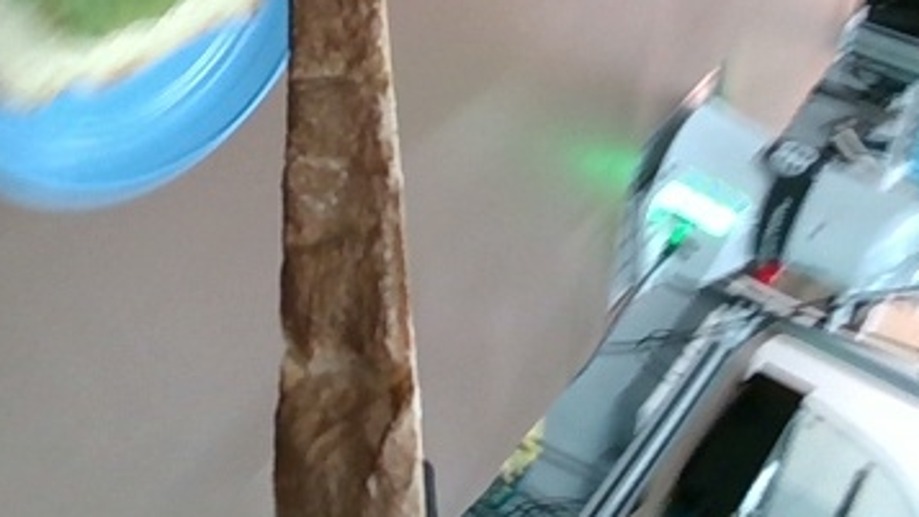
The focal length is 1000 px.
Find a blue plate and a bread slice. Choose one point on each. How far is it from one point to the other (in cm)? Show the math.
Blue plate: pixel (88, 150), depth ≈ 40.0 cm
Bread slice: pixel (351, 502), depth ≈ 12.1 cm
Offset in the image plane ≈ 13.4 cm
Depth offset = 40.0 - 12.1 = 27.9 cm
Distance = sqrt(offset in the image plane^2 + depth offset^2) = sqrt(13.4^2 + 27.9^2) = 31.0 cm
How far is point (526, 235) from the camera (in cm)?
84.8
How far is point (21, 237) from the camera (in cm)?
40.7
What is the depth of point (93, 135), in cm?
40.3
